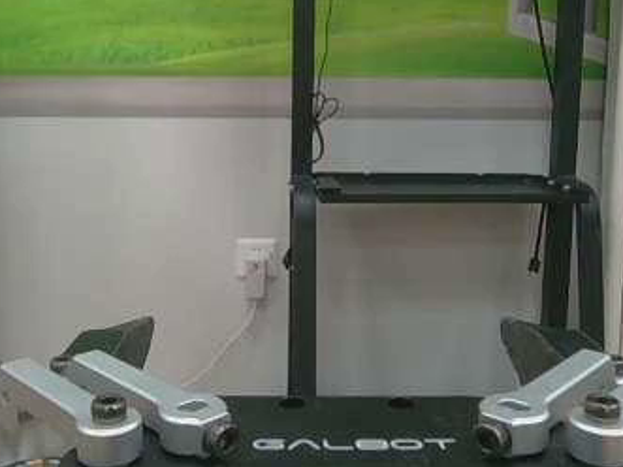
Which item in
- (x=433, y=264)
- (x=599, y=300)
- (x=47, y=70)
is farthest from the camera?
(x=433, y=264)

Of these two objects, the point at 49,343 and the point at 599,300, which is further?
the point at 49,343

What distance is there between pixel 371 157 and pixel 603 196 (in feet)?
1.549

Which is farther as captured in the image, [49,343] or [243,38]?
[49,343]

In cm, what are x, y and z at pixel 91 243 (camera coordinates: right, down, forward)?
(-47.1, 2.1, 157.0)

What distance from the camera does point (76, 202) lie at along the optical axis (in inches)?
60.94

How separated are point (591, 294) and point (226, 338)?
0.751m

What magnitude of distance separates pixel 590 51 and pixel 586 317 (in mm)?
557

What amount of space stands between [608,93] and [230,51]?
2.530 ft

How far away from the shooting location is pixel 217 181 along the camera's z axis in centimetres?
154.8

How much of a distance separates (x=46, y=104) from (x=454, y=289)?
95.2cm

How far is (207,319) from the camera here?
1.616m

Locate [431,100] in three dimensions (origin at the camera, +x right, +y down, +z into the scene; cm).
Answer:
(25.0, -27.8, 152.7)

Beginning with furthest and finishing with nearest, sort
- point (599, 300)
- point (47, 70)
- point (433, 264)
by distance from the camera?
point (433, 264) > point (47, 70) > point (599, 300)

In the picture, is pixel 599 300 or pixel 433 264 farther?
pixel 433 264

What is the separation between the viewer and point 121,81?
149.2 centimetres

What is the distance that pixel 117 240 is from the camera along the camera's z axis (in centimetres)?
157.0

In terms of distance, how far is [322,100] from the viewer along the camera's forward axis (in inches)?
59.85

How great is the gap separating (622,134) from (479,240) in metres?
0.362

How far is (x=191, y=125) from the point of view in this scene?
4.981 ft

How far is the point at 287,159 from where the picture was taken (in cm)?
154.3

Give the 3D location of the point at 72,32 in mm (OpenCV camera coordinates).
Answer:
(-491, -411, 1464)

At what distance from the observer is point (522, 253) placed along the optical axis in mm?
1610
